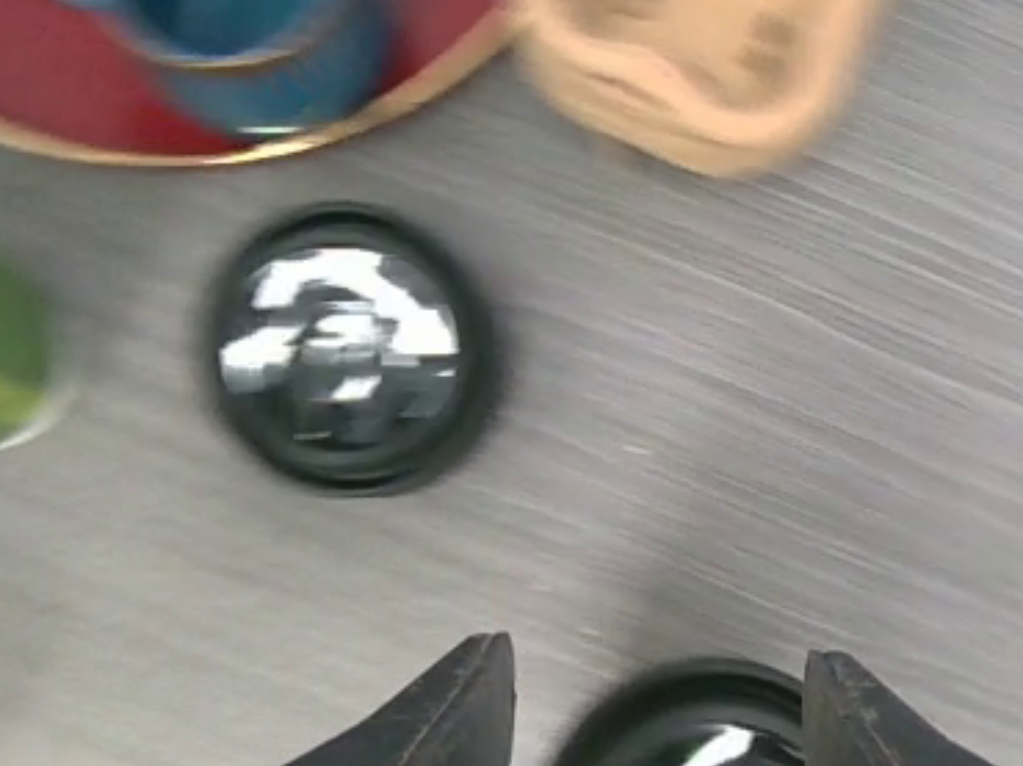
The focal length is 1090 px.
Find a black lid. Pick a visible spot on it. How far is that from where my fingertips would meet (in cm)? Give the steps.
Where the fingertips would meet: pixel (653, 672), depth ~ 14.9 cm
Black lid: pixel (352, 341), depth ~ 32.0 cm
Ahead = object depth - fingertip depth = 32.0 - 14.9 = 17.1 cm
Right of the fingertips ~ -9.2 cm
Down from the fingertips ~ -7.7 cm
Straight-line distance = sqrt(ahead**2 + right**2 + down**2) = sqrt(17.1**2 + (-9.2)**2 + (-7.7)**2) = 20.9 cm
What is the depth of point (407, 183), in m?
0.377
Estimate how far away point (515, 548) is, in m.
0.370
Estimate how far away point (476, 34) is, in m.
0.364
